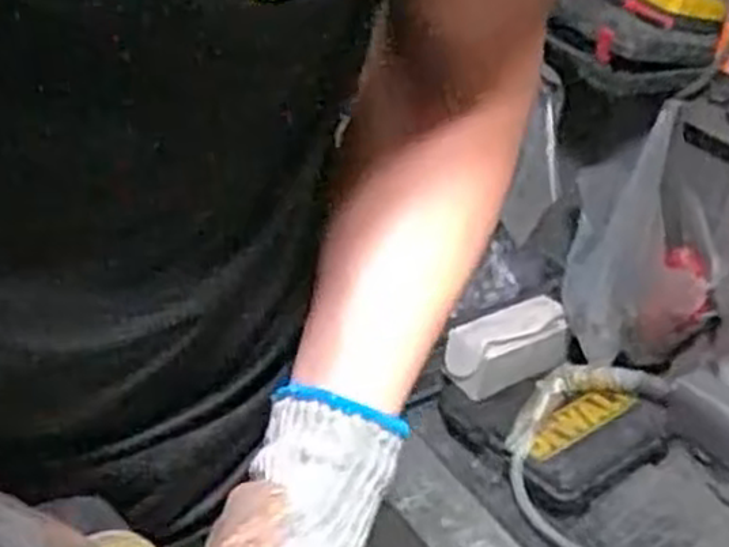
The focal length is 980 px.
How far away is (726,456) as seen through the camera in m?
0.570

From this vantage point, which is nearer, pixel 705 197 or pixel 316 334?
pixel 316 334

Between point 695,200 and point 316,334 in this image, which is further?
point 695,200

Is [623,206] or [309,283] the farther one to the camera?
[623,206]

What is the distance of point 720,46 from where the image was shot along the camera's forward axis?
1297mm

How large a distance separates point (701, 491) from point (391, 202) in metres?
1.251

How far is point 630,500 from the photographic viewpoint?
1.542 meters

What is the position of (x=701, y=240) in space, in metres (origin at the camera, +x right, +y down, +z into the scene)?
(0.485, -0.048, 1.416)

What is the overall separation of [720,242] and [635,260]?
0.411ft

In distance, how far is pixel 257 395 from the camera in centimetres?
44.5

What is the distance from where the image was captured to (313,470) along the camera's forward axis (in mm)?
374

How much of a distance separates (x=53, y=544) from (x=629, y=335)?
1269mm

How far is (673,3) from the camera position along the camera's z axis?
4.353ft

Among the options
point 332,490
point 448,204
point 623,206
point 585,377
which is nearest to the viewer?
point 332,490

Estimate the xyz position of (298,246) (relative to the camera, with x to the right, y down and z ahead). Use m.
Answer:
(-0.029, -0.012, 0.429)

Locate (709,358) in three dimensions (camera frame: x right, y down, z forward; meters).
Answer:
(0.538, 0.133, 1.532)

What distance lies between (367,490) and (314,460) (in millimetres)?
24

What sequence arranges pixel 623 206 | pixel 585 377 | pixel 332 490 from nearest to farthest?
pixel 332 490, pixel 585 377, pixel 623 206

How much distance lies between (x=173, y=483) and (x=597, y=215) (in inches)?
46.24

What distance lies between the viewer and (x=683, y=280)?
1.427 metres

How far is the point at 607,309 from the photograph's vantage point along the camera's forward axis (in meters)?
1.507

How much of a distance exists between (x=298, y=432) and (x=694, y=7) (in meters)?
1.124

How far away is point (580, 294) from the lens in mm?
1535
